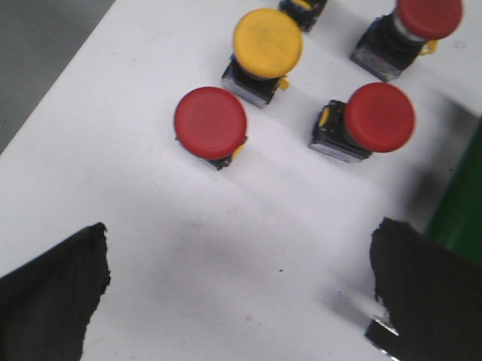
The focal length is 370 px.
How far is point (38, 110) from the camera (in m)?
0.254
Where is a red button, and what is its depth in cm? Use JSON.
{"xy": [209, 118], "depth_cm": 18.9}
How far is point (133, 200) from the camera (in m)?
0.253
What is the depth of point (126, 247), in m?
0.250
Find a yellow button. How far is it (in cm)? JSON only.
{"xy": [266, 39], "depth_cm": 19.7}
